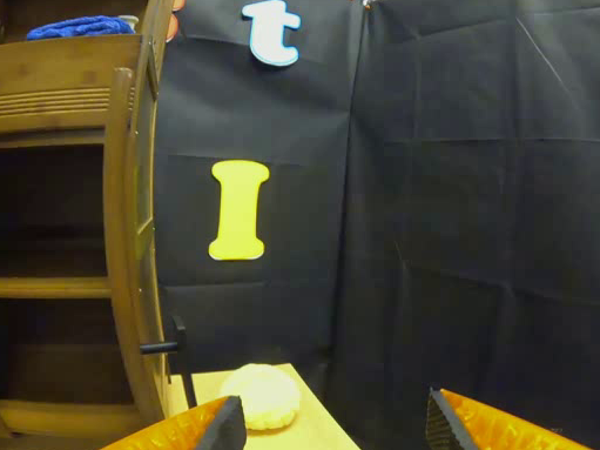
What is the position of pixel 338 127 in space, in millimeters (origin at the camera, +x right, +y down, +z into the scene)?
(122, -358, 1171)

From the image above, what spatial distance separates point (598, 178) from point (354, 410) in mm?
1099

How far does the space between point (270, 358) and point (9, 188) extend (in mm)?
965

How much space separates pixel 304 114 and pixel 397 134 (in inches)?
11.84

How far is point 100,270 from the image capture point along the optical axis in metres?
0.547

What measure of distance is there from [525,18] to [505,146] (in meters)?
0.365

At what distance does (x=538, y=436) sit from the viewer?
83mm

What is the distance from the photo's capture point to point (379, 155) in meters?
1.067

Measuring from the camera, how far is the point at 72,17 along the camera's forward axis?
64.9cm

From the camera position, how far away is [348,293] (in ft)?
3.862

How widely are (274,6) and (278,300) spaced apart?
1.076 m

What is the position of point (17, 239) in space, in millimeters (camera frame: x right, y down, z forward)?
(-659, 33, 691)

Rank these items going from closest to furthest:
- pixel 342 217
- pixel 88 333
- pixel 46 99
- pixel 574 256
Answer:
1. pixel 46 99
2. pixel 574 256
3. pixel 88 333
4. pixel 342 217

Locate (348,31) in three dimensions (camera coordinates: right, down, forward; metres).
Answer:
(0.155, -0.774, 1.152)

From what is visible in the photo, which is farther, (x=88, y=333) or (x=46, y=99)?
(x=88, y=333)

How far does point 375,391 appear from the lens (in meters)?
1.060

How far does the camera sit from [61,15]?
0.637m

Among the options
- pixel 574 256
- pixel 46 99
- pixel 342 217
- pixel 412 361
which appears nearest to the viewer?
pixel 46 99

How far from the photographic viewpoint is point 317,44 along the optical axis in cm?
111.2

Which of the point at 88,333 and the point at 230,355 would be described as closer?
the point at 88,333

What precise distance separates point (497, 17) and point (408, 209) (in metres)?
0.627

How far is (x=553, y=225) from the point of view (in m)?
0.608
